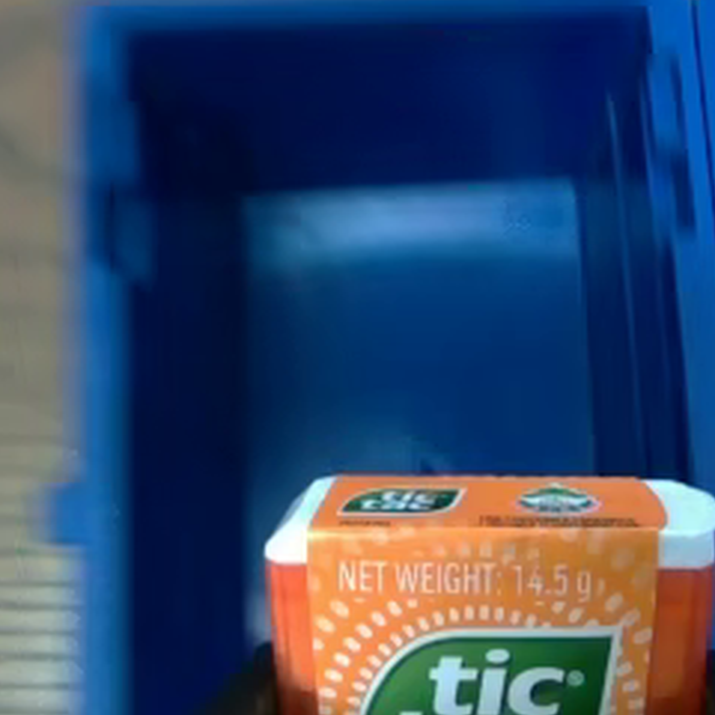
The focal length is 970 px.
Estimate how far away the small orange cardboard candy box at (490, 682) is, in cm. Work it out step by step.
True span ≈ 3.3 cm
Edges: (281, 682), (701, 682)
Span in pixels = 701 - 281 = 420 px
Depth = focal length · true span / span in pixels = 970 · 3.3 / 420 = 7.6 cm
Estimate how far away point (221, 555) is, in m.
0.191
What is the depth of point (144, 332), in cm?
15.4
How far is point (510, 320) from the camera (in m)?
0.224
